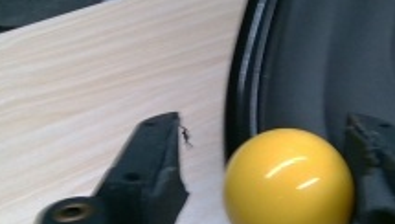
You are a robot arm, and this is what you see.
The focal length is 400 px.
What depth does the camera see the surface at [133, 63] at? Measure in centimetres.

32.2 cm

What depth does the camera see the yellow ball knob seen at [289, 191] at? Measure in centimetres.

8.3 cm

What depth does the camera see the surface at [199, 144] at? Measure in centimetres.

26.9 cm

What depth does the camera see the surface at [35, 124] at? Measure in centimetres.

29.2 cm

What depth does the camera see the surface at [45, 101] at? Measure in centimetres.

30.4 cm

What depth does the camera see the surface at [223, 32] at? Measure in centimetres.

33.8 cm

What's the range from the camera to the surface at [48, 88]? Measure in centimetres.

31.3 cm

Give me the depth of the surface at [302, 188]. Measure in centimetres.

8.4 cm

